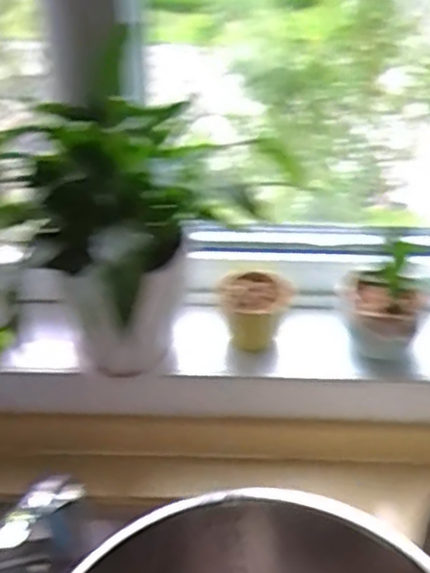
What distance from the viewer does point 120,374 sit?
723mm

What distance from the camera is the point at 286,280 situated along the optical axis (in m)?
0.796

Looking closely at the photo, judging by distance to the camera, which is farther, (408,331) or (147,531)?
(408,331)

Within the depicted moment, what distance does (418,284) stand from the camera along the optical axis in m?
0.726

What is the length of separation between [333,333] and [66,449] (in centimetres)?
34.2

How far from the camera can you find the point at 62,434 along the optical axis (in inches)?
30.18

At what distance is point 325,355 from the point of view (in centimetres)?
81.9

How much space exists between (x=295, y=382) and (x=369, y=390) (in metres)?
0.081

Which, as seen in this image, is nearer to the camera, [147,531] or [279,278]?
[147,531]

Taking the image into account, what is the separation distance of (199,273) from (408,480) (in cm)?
32.5

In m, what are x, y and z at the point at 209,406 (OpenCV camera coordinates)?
(-0.007, 0.136, 0.760)

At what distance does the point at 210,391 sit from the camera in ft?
2.470

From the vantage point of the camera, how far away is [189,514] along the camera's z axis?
0.275 meters

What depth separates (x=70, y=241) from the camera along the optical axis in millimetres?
555

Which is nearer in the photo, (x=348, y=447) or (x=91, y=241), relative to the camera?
(x=91, y=241)

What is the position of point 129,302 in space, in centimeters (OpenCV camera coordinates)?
(-7.3, 1.3, 56.3)

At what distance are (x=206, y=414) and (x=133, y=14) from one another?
0.474m

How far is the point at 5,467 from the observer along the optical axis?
777 millimetres

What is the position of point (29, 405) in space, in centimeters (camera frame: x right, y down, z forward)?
(-21.0, 13.4, 75.8)

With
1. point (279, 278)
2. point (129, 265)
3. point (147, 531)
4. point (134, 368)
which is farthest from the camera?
point (279, 278)

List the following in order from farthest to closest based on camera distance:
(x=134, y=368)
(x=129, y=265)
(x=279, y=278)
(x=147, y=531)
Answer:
(x=279, y=278), (x=134, y=368), (x=129, y=265), (x=147, y=531)

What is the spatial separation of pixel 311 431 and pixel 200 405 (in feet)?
0.423

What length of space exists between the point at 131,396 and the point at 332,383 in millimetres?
224
